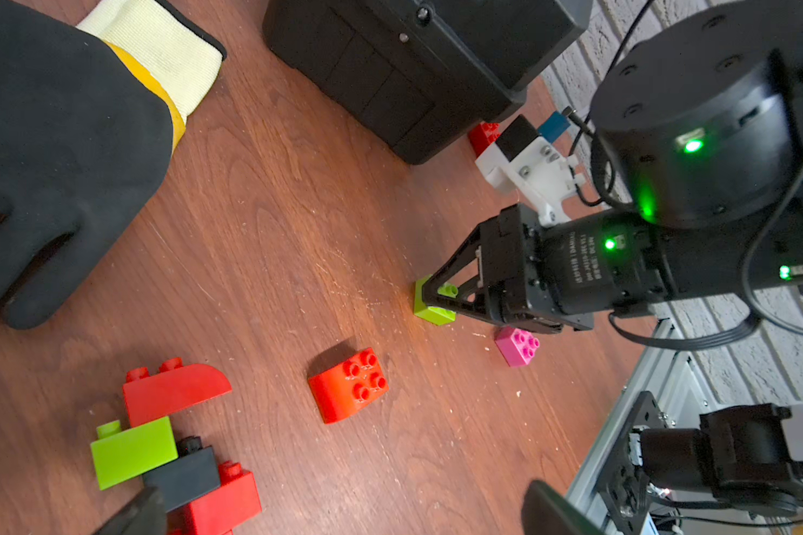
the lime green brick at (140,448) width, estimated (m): 0.019
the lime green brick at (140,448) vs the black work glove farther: black work glove
